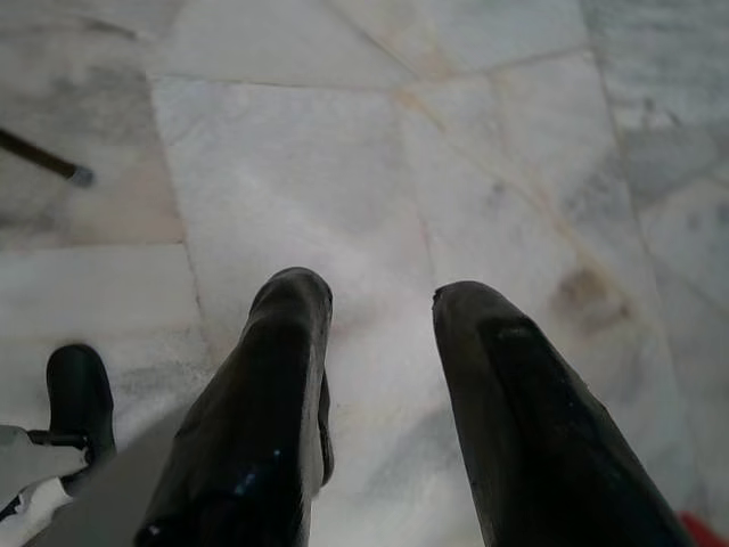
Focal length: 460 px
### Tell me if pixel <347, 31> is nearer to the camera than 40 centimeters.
no

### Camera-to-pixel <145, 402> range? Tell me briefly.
Approximately 58.9 centimeters.

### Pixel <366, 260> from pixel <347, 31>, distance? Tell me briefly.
31.2 centimeters or so.

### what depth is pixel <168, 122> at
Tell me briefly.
Maybe 59.3 centimeters.

